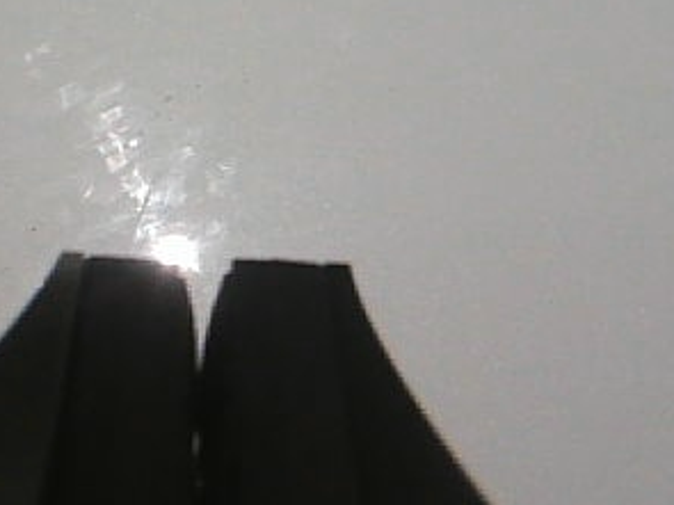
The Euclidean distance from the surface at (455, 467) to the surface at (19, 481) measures 0.033 m.
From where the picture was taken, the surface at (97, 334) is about 0.102 m away.
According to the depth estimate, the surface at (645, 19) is 0.433 m from the camera.
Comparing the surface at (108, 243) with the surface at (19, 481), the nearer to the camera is the surface at (19, 481).
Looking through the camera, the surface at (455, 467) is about 0.090 m away.
